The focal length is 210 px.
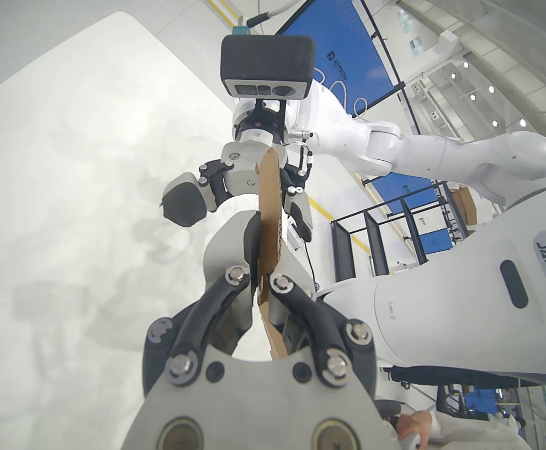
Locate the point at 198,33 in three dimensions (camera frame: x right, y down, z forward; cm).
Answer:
(-53.6, -167.4, 165.1)

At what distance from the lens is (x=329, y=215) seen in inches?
92.10

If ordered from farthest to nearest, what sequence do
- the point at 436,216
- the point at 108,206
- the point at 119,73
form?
the point at 436,216 > the point at 119,73 > the point at 108,206

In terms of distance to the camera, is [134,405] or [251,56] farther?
[134,405]

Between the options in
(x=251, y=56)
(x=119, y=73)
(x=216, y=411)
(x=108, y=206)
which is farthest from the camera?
(x=119, y=73)

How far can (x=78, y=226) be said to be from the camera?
9.68 inches

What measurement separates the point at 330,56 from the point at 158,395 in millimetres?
3124

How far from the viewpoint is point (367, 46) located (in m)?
2.12

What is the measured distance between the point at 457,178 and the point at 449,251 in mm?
157

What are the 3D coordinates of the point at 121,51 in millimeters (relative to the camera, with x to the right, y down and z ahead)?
(-266, -337, 360)

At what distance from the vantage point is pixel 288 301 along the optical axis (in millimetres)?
82

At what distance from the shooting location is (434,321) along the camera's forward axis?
1.199ft

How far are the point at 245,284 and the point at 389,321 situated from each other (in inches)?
19.46

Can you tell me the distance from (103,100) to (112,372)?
395 millimetres

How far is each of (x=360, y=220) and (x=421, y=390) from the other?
258.0cm

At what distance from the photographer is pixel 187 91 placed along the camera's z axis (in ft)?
1.52

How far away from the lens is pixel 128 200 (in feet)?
0.99

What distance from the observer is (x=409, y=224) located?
1.75 metres

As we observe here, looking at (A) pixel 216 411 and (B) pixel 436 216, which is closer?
(A) pixel 216 411

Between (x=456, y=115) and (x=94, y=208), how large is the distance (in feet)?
19.92

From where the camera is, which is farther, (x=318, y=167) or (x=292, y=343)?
(x=318, y=167)

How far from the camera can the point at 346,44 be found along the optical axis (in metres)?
2.14

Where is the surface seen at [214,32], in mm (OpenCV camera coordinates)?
(-445, -1869, 1841)
